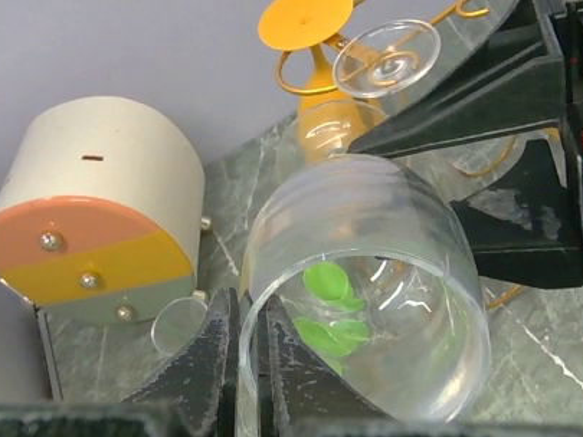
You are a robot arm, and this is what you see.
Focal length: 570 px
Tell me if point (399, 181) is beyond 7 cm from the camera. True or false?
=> true
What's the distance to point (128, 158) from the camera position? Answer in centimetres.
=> 60.2 cm
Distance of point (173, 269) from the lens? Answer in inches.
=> 24.9 in
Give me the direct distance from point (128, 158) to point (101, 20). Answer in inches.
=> 8.1 in
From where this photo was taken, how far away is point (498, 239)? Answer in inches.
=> 9.0 in
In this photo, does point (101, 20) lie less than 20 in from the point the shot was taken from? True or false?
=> false
